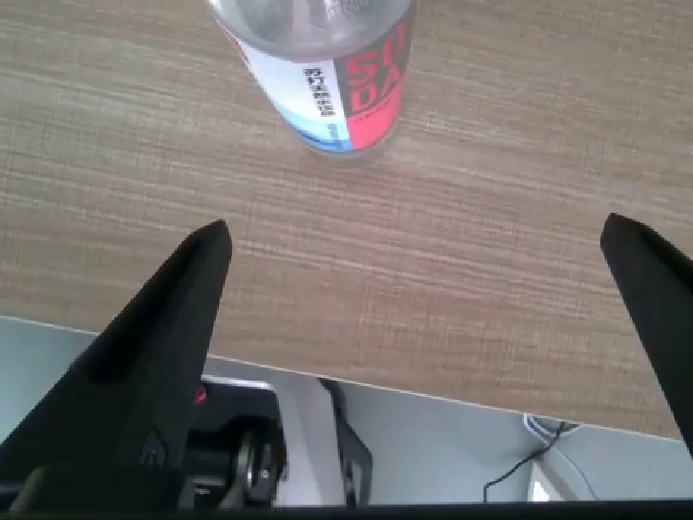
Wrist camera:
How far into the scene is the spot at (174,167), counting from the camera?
About 27 cm.
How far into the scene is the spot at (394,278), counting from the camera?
About 26 cm.
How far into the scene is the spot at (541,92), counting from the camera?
About 26 cm.
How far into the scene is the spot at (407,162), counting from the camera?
About 26 cm.
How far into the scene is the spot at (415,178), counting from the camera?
About 26 cm.
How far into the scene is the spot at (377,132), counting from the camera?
About 20 cm.
